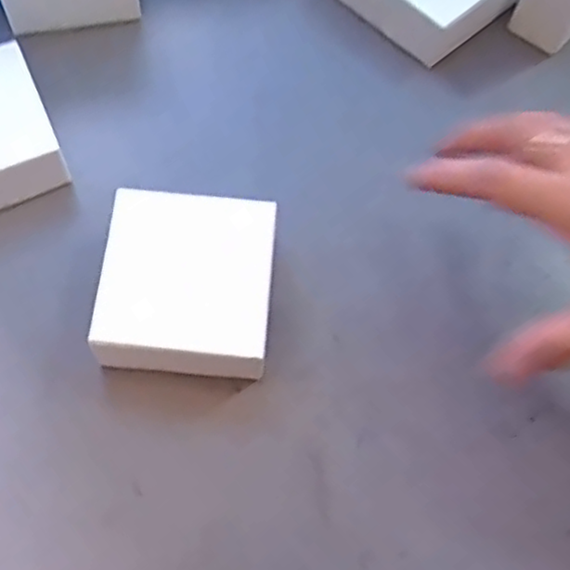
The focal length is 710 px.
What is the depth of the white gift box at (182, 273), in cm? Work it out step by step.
Opposite edges: (191, 194), (174, 373)
Physical size ~ 9.8 cm
Apparent size = sqrt((191 - 174)**2 + (373 - 194)**2) = 180 px
Depth = focal length * physical size / apparent size = 710 * 9.8 / 180 = 38.7 cm
